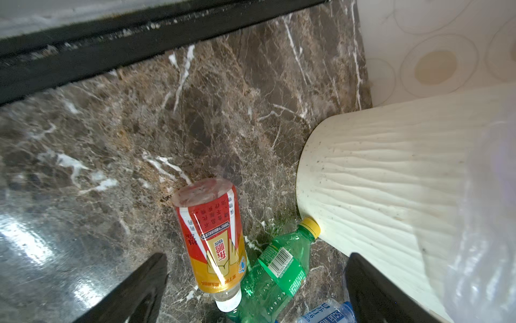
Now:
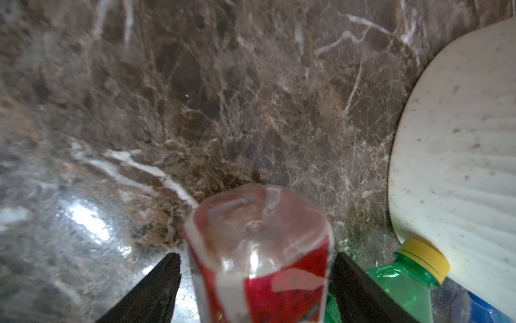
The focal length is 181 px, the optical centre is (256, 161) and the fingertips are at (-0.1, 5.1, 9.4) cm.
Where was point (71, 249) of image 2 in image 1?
[131, 203]
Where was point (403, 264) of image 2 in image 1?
[300, 231]
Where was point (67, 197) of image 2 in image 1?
[135, 177]
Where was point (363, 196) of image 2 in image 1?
[282, 194]
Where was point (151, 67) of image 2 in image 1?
[183, 121]
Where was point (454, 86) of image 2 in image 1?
[319, 141]
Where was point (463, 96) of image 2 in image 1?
[321, 146]
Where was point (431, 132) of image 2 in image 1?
[311, 161]
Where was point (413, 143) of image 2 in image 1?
[304, 166]
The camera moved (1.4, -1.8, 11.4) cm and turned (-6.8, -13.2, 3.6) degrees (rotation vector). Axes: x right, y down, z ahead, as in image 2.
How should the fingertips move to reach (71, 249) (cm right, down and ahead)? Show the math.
Match in image 1: (131, 203)
Lens distortion: small
With the camera's turn undone = (131, 203) rotated by (6.8, 13.2, -3.6) degrees = (189, 183)
Shift in x = 189 - 71 = 118 px
Pixels from centre = 189 - 256 = -67 px
Depth = (focal length * move right - pixels from centre * move ahead) / shift = (181 * 1.4 - (-67) * 11.4) / 118 = (253.4 - (-763.8)) / 118 = 1017.2 / 118 = 8.6 cm
Right of the camera: about -8.9 cm
Down from the camera: about 3.9 cm
From the fingertips = (right, down, depth) - fingertips = (-8.9, 3.9, 8.6) - (-0.1, 5.1, 9.4) = (-8.8, -1.2, -0.8) cm
Would closing now pinch that exact spot? no
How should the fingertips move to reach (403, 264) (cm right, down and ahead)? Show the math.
Match in image 1: (300, 231)
Lens distortion: small
With the camera's turn undone = (300, 231) rotated by (6.8, 13.2, -3.6) degrees = (349, 208)
Shift in y = 208 - 264 = -56 px
Pixels from centre = 208 - 161 = 47 px
Depth = (focal length * move down - pixels from centre * move ahead) / shift = (181 * (-1.8) - 47 * 11.4) / (-56) = (-325.8 - 535.8) / (-56) = -861.6 / (-56) = 15.4 cm
Right of the camera: about 12.6 cm
Down from the camera: about 8.2 cm
From the fingertips = (right, down, depth) - fingertips = (12.6, 8.2, 15.4) - (-0.1, 5.1, 9.4) = (12.7, 3.1, 6.0) cm
Would closing now pinch that exact spot? no
